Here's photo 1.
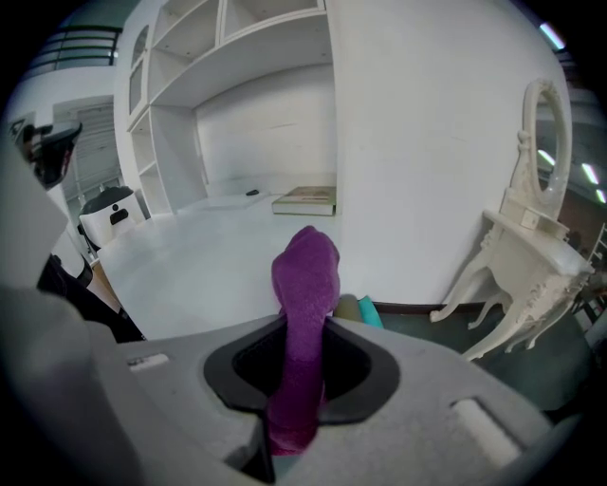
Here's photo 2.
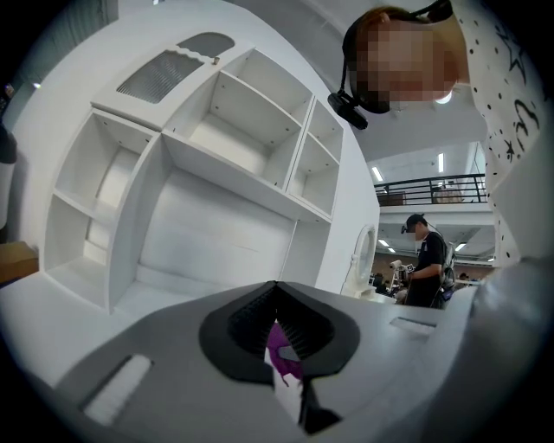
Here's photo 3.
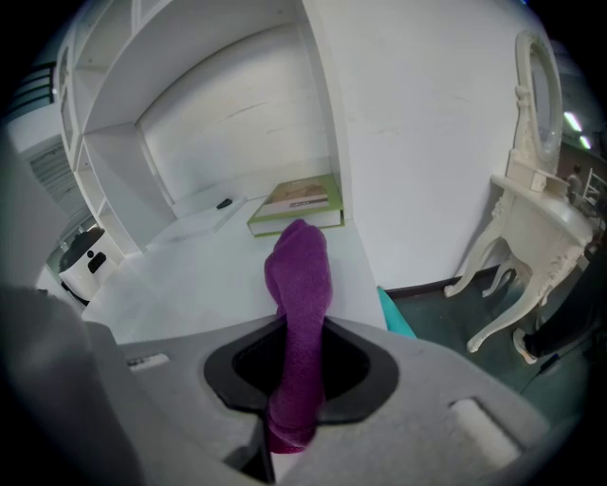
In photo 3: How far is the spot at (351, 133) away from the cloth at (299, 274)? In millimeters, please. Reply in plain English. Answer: The distance separating the spot at (351, 133) and the cloth at (299, 274) is roughly 425 mm.
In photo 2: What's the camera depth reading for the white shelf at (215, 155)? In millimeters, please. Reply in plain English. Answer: The picture puts the white shelf at (215, 155) at a depth of 309 mm.
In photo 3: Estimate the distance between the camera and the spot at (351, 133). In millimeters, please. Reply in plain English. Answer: The distance between the lens and the spot at (351, 133) is 331 mm.
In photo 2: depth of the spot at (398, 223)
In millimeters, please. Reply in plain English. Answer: The depth of the spot at (398, 223) is 2815 mm.
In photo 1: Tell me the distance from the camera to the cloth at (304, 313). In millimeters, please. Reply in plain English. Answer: The distance between the lens and the cloth at (304, 313) is 90 mm.
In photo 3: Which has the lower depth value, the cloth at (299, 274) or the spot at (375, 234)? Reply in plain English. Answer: Of the spot at (375, 234) and the cloth at (299, 274), the one nearer the lens is the cloth at (299, 274).
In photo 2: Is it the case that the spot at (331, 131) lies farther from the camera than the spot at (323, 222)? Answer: Yes
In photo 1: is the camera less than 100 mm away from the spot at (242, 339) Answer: Yes
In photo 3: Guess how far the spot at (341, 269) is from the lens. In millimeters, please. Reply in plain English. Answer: The picture puts the spot at (341, 269) at a depth of 158 mm.
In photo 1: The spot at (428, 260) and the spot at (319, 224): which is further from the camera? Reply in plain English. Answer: Between the spot at (428, 260) and the spot at (319, 224), the one lying at greater depth is the spot at (428, 260).
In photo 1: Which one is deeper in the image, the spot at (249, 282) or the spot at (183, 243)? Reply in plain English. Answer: Comparing the spot at (249, 282) and the spot at (183, 243), the more distant object is the spot at (183, 243).
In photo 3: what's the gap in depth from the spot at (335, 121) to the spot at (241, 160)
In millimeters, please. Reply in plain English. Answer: From the camera, the spot at (241, 160) is more distant than the spot at (335, 121) by 252 mm.
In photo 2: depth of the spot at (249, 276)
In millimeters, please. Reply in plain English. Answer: Along the camera's viewing axis, the spot at (249, 276) is 625 mm out.
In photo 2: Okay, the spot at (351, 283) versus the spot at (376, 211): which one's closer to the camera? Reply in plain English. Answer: Of the spot at (351, 283) and the spot at (376, 211), the one in front from the camera's view is the spot at (351, 283).
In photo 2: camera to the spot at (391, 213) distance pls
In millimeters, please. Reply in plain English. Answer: The spot at (391, 213) appears at a camera distance of 2924 mm.
